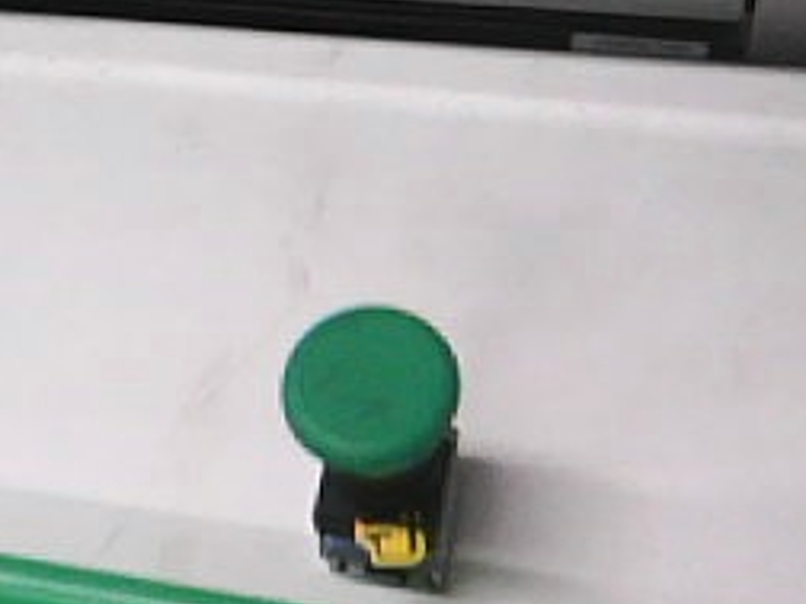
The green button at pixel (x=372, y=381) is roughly 37 mm across.
